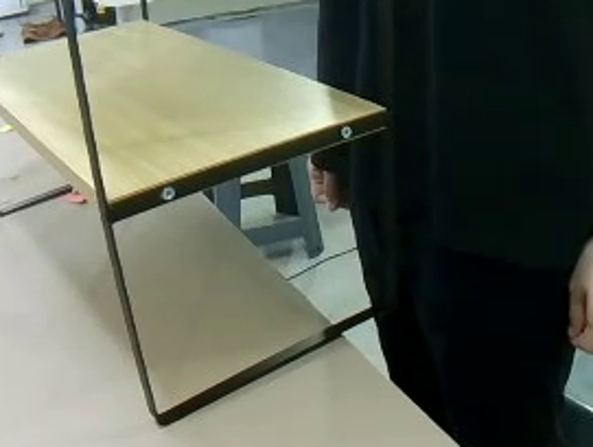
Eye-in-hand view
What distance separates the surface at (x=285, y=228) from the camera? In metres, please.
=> about 2.388 m
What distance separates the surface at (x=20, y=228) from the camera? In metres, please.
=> about 0.771 m
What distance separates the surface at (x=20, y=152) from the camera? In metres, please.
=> about 0.953 m
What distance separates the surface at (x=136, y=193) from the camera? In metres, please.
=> about 0.437 m
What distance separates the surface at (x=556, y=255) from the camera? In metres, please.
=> about 0.663 m
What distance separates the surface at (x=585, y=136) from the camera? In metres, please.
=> about 0.607 m
